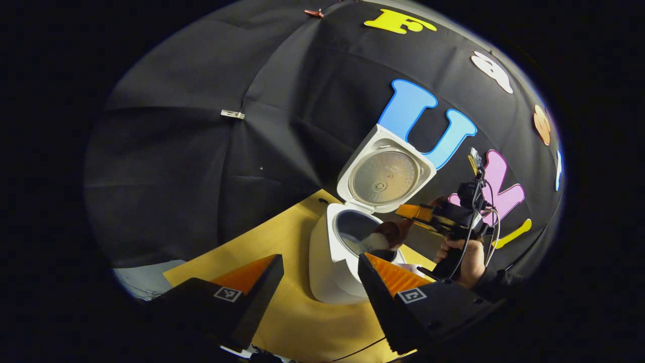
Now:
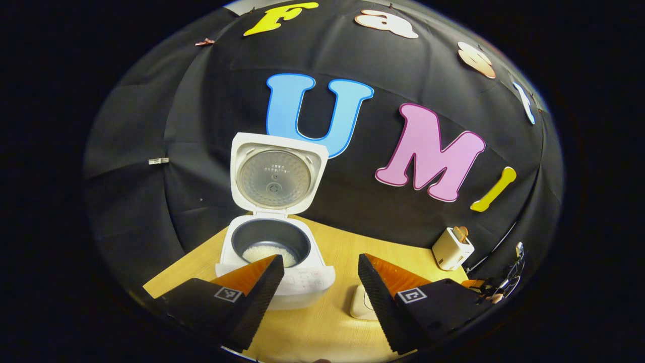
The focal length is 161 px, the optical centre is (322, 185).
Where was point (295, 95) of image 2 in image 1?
[416, 107]
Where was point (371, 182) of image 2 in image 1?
[439, 202]
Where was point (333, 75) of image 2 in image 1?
[451, 103]
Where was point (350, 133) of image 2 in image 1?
[447, 158]
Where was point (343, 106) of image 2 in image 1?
[452, 134]
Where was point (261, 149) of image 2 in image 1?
[394, 149]
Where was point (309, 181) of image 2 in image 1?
[409, 189]
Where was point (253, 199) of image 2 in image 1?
[354, 190]
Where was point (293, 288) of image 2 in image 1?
hidden
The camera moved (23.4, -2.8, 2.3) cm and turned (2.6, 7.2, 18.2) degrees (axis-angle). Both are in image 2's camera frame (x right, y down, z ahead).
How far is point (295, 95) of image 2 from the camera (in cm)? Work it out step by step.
Same point in image 1: (416, 107)
Lens distortion: too large to triangulate
Depth by eye ≈ 42.1 cm
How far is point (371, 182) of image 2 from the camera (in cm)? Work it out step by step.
Same point in image 1: (439, 202)
Lens distortion: too large to triangulate
Depth by eye ≈ 53.0 cm
